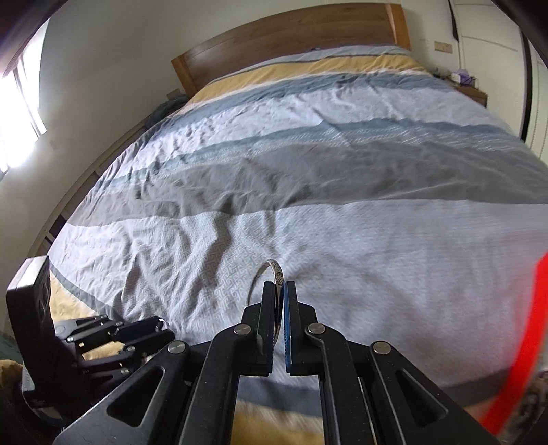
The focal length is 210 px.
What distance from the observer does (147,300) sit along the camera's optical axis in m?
0.221

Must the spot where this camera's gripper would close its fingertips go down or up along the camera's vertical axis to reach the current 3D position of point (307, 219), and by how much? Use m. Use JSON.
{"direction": "up", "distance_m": 0.051}

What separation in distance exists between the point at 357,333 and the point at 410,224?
0.116m

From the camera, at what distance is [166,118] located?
1.125m

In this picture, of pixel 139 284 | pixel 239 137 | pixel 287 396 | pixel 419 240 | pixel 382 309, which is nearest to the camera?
pixel 287 396

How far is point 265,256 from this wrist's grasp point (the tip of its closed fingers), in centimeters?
8.6

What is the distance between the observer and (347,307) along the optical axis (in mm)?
155

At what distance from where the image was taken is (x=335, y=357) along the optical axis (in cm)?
6.1

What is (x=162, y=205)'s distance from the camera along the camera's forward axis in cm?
34.9

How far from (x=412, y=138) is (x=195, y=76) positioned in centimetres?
183.1

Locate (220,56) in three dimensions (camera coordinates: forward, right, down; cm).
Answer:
(117.1, -45.4, -138.4)

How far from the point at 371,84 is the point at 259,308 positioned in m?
0.806

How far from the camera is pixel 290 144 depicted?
1.161ft

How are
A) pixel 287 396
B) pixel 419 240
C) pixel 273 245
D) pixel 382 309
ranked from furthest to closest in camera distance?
1. pixel 273 245
2. pixel 419 240
3. pixel 382 309
4. pixel 287 396

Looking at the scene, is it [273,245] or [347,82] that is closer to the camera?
[273,245]

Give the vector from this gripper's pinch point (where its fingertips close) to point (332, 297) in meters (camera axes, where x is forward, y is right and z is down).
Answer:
(0.035, 0.043, 0.016)

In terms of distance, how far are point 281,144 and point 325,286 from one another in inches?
11.26

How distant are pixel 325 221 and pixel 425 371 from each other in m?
0.171

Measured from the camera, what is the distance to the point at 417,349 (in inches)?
4.47

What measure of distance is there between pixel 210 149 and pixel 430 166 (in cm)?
46.1

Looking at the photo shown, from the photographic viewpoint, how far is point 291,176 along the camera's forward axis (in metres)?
0.287

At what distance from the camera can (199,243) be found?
0.258 metres

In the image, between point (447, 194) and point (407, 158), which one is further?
point (407, 158)

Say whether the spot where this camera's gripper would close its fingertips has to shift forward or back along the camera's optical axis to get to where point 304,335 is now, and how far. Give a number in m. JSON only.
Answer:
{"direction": "back", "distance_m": 0.052}

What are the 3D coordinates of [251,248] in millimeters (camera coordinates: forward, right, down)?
(227, -29, 16)

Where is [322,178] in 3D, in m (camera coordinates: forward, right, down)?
(0.263, 0.057, -0.071)
